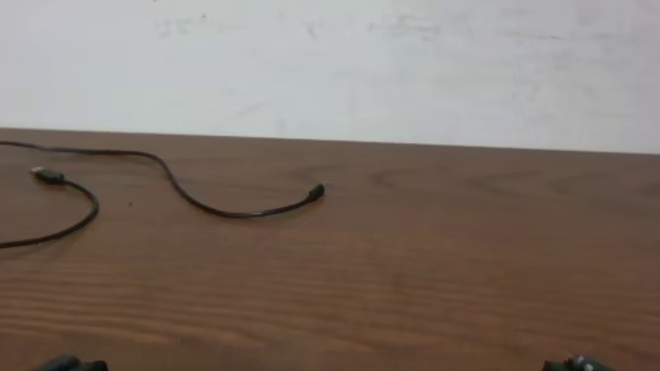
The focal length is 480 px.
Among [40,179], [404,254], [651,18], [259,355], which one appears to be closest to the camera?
[259,355]

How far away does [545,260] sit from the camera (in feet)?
1.358

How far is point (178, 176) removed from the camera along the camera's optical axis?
1.701ft

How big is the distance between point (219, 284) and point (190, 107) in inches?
12.05

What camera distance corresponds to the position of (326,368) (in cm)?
30.0

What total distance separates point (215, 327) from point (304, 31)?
0.364 meters

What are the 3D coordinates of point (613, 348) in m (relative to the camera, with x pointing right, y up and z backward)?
(0.196, -0.113, -0.326)

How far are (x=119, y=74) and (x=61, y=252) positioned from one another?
272mm

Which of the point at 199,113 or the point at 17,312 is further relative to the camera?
the point at 199,113

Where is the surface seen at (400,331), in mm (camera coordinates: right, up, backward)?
(49, -103, -332)

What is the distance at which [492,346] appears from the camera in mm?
323

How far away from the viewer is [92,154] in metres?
0.557

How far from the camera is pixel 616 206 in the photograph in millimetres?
505

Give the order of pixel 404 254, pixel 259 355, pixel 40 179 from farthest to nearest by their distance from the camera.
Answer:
pixel 40 179
pixel 404 254
pixel 259 355

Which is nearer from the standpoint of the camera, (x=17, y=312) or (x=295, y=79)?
(x=17, y=312)

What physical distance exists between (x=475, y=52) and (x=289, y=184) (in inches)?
10.56

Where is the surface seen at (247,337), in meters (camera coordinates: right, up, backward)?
(-0.056, -0.103, -0.320)

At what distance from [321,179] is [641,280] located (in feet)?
1.017

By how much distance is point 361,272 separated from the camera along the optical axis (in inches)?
15.27

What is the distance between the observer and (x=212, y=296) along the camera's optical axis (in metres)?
0.354

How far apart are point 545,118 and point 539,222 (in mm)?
193

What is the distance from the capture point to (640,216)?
48.8cm

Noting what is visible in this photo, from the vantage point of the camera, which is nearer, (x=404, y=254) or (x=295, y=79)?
(x=404, y=254)
